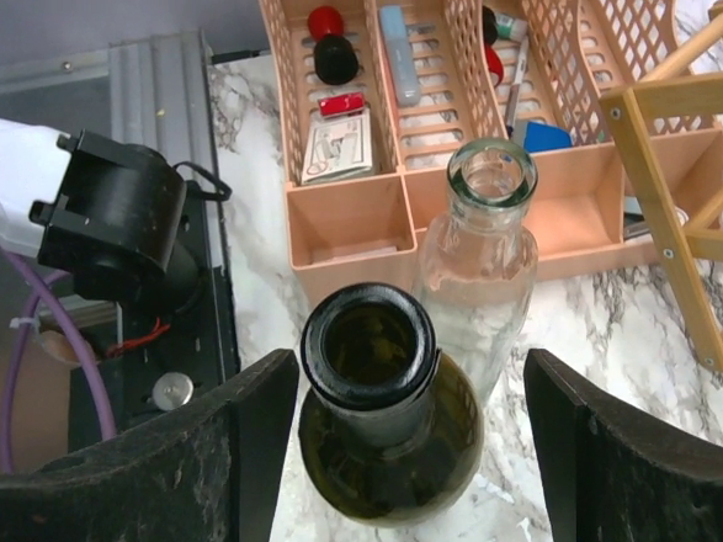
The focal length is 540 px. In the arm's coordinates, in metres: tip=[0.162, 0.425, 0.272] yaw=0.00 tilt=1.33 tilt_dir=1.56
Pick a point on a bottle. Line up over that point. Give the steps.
Bottle: at (477, 255)
Spot straight below the gripper: (412, 360)
Error right in the picture ≈ 0.023 m
Error up in the picture ≈ 0.051 m
Picture right, in the arm's axes = (cos(yaw), sin(yaw)) = (cos(0.00), sin(0.00)) = (1.000, 0.000)
Picture up, in the arm's axes = (-sin(yaw), cos(yaw)) = (0.000, 1.000)
Move = error right × picture right + error up × picture up = 0.023 × (1.000, 0.000) + 0.051 × (0.000, 1.000) = (0.023, 0.051) m
Goal = tip + move = (0.162, 0.425) + (0.023, 0.051) = (0.185, 0.476) m
Distance to move = √(0.023² + 0.051²) = 0.056 m
Lined up before the move (within 0.02 m)? 0.056 ≥ 0.02, so no
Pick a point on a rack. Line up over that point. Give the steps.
Rack: at (357, 221)
Spot straight below the gripper: (412, 360)
Error right in the picture ≈ -0.045 m
Error up in the picture ≈ 0.181 m
Picture right, in the arm's axes = (cos(yaw), sin(yaw)) = (cos(0.00), sin(0.00)) = (1.000, 0.000)
Picture up, in the arm's axes = (-sin(yaw), cos(yaw)) = (0.000, 1.000)
Move = error right × picture right + error up × picture up = -0.045 × (1.000, 0.000) + 0.181 × (0.000, 1.000) = (-0.045, 0.181) m
Goal = tip + move = (0.162, 0.425) + (-0.045, 0.181) = (0.117, 0.606) m
Distance to move = √((-0.045)² + 0.181²) = 0.187 m
Lined up before the move (within 0.02 m)? 0.187 ≥ 0.02, so no
